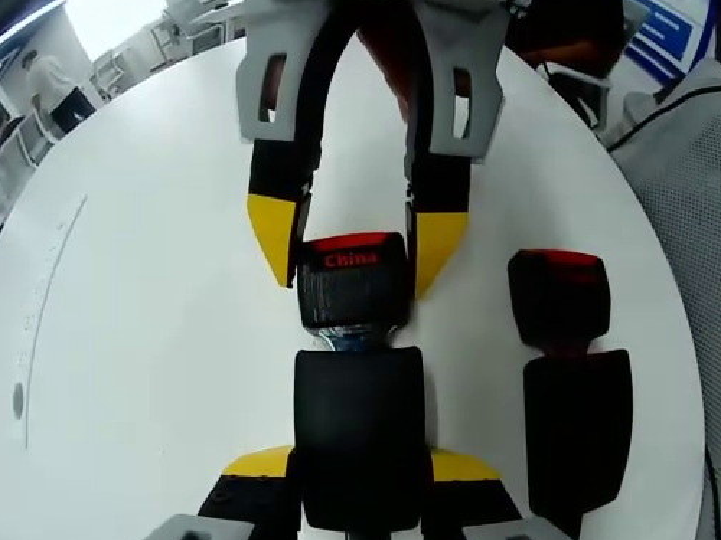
How far away from the viewer does the surface at (153, 164) sit? 23.9 cm from the camera.
how far away is the surface at (499, 166) from the camera in this shot 19.4 cm or so.
How far away does the surface at (260, 187) sit from the point where this was shot? Somewhere near 11.4 cm.
The surface at (532, 506) vs the surface at (131, 471): is the first one farther from the camera? Reply YES or NO. NO
What is the depth value of the surface at (408, 159)? Roughly 11.4 cm.
depth from camera for the surface at (493, 398) That's 12.6 cm.
